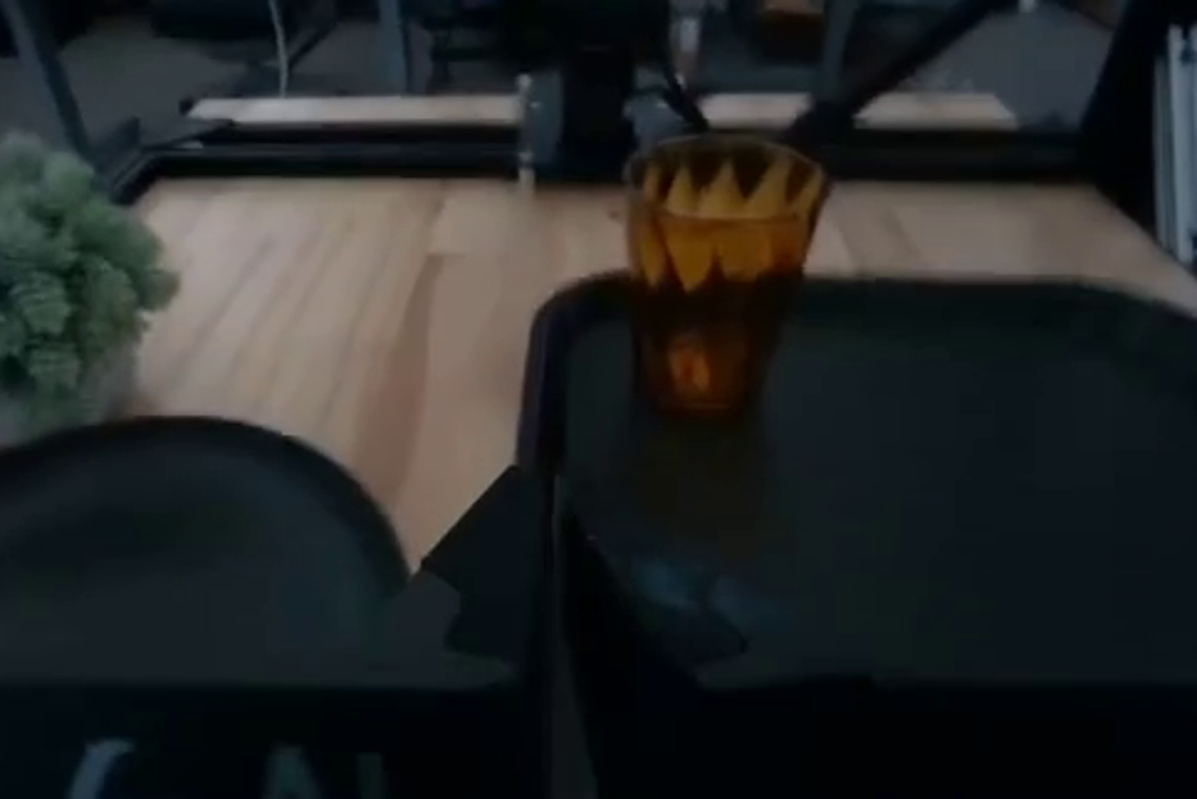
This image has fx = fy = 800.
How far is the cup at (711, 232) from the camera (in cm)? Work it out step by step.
Real size: about 13.6 cm
Opposite edges: (658, 406), (741, 137)
Size in the image = sqrt((741 - 658)^2 + (406 - 137)^2) = 282 px
Distance = focal length * real size / size in the image = 800 * 13.6 / 282 = 38.6 cm
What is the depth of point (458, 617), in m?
0.07
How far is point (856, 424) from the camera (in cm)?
38.4
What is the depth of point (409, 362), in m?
0.44
